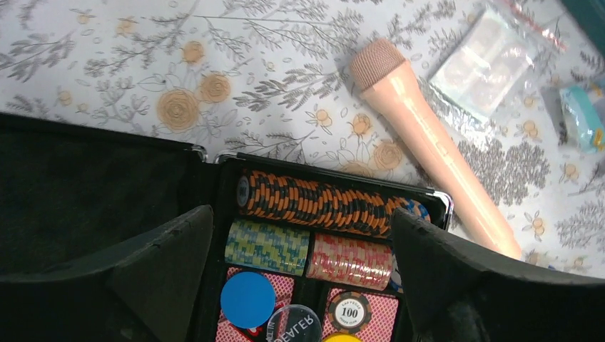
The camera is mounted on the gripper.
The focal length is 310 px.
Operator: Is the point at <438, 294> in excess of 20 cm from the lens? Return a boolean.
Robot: False
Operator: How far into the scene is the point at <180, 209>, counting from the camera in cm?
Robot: Along the camera's viewing axis, the point at <180, 209> is 25.2 cm out.
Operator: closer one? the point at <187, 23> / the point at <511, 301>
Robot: In this photo, of the point at <187, 23> and the point at <511, 301>, the one closer to the camera is the point at <511, 301>.
